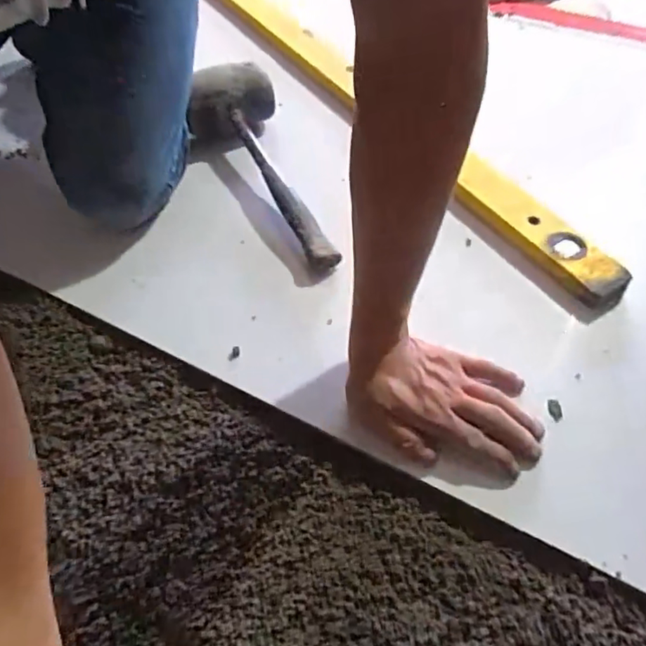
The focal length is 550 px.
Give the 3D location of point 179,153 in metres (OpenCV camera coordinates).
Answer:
(-0.159, -0.187, 0.609)

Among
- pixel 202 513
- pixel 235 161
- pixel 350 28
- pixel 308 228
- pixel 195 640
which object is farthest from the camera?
pixel 350 28

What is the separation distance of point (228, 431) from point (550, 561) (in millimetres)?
273

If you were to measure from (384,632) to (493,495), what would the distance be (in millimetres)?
135

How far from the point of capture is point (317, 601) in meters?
0.40

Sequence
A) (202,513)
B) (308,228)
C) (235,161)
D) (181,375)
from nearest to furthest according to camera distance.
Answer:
(202,513) → (181,375) → (308,228) → (235,161)

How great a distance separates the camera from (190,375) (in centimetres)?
51.9

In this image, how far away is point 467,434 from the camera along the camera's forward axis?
436 millimetres

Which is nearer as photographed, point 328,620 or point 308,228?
point 328,620

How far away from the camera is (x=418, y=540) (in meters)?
0.42

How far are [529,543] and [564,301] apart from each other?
0.24 meters

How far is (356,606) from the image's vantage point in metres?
0.39

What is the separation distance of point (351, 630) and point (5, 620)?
0.28 meters

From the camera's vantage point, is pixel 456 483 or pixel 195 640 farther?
pixel 456 483

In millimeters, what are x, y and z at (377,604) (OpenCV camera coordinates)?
(39, 202, 394)

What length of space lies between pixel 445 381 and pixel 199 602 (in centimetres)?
25.5

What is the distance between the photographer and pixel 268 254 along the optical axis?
0.59 meters

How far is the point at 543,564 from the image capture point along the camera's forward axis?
1.329ft

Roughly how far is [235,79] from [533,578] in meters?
0.61

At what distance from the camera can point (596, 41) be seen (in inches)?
32.14

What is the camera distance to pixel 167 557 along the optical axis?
1.376 ft

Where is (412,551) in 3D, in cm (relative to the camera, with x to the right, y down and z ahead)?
(6.7, 17.3, 41.5)

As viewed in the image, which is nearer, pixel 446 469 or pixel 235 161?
pixel 446 469
